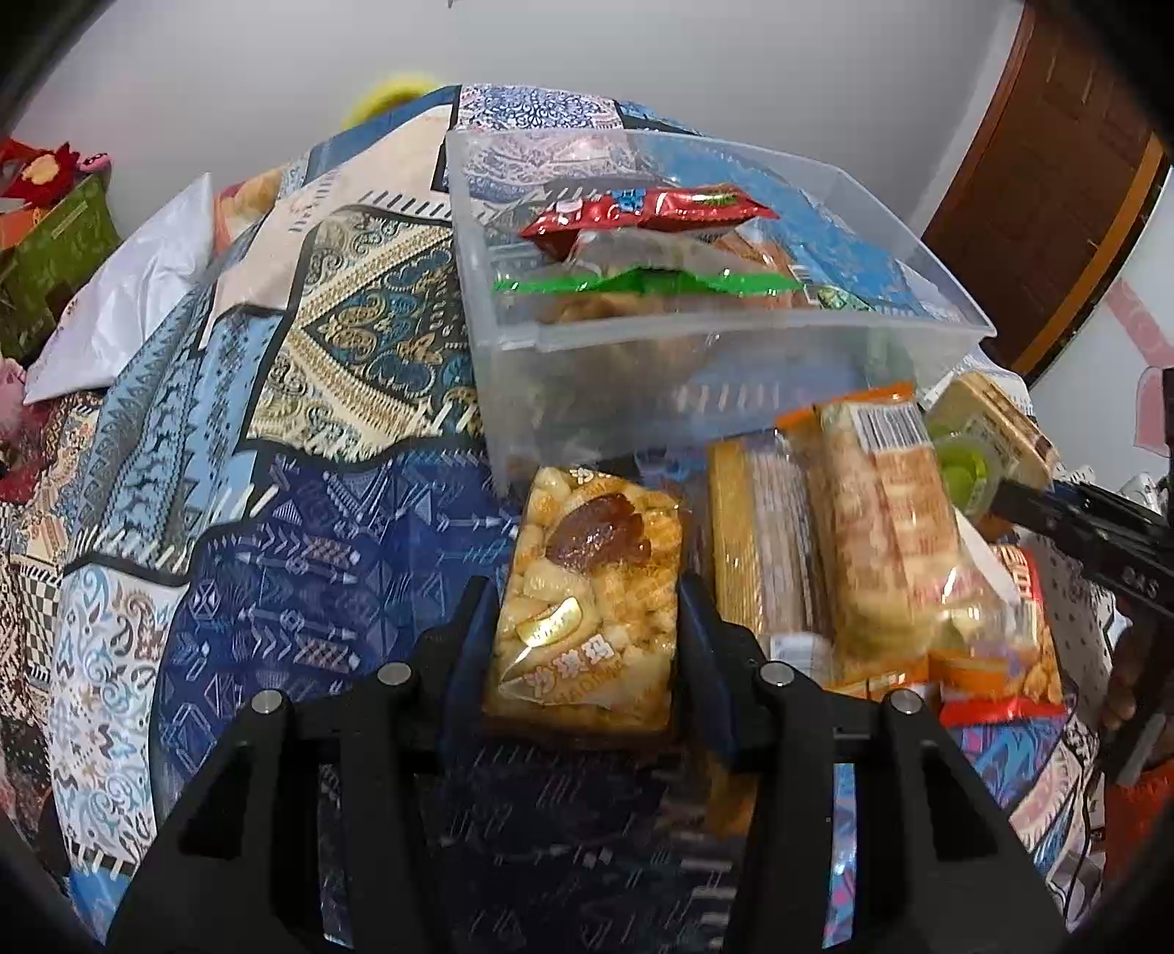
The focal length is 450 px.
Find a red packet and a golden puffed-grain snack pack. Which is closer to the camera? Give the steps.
Red packet: pixel (646, 209), depth ≈ 13.4 cm
Golden puffed-grain snack pack: pixel (594, 536), depth ≈ 10.2 cm
Depths: 10.2 < 13.4
Closer: golden puffed-grain snack pack
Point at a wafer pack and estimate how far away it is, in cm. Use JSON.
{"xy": [756, 543], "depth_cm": 11.1}
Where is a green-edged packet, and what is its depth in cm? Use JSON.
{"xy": [646, 282], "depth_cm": 10.9}
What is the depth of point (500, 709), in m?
0.082
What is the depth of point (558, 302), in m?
0.106
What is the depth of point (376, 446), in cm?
16.5
